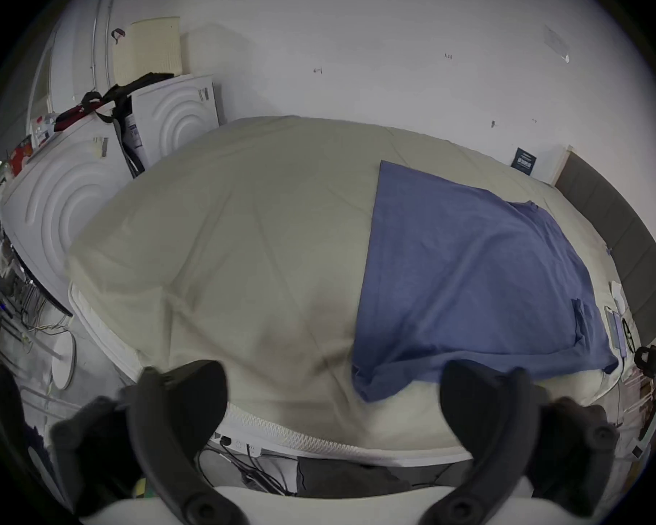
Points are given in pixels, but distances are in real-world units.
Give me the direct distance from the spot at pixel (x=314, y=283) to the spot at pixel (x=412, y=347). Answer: About 13.3 cm apart.
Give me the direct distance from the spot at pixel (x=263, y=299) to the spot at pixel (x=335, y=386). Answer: About 12.5 cm apart.
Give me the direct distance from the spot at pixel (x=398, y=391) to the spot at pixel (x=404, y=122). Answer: About 117.6 cm apart.
